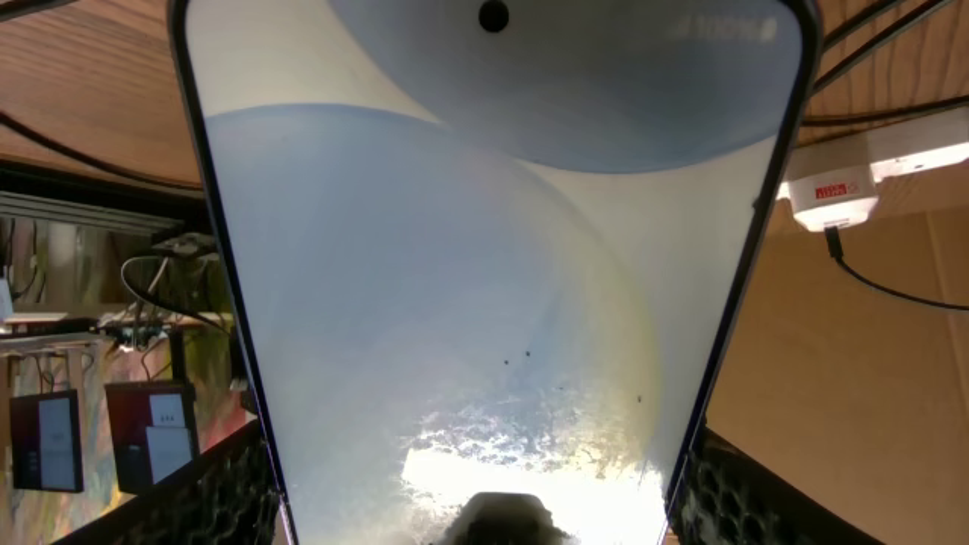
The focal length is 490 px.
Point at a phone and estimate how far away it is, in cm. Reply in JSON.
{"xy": [492, 164], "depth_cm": 6.4}
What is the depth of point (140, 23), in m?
0.18
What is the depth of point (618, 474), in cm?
8.5
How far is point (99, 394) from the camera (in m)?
1.64
